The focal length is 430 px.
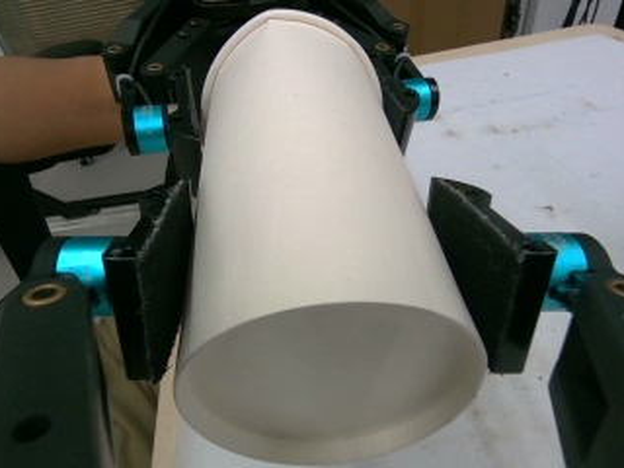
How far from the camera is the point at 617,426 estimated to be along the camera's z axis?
59 millimetres

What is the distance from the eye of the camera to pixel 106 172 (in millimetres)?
1582

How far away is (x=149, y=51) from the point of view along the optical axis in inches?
5.88

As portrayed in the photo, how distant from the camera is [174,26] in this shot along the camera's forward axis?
0.542 feet

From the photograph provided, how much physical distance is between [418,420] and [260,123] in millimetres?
68

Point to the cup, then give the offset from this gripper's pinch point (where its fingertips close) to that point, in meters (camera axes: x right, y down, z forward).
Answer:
(301, 225), offset (-0.001, -0.008, -0.043)

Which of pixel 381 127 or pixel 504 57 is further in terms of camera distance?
pixel 504 57

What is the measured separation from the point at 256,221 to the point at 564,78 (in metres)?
0.508

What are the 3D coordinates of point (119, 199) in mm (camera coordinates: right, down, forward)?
(-658, -117, 1398)

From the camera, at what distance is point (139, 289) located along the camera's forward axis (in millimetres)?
69

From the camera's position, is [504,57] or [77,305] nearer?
[77,305]

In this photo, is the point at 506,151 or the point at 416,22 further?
the point at 416,22

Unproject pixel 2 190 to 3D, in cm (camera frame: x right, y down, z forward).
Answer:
(-30.8, -4.4, 39.6)

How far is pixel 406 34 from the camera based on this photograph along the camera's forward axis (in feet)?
0.555

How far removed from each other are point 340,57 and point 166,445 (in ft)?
0.634

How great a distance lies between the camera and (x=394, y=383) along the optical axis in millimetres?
78

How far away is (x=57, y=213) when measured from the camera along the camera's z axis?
1345mm

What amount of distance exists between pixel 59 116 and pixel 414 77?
28.9 centimetres
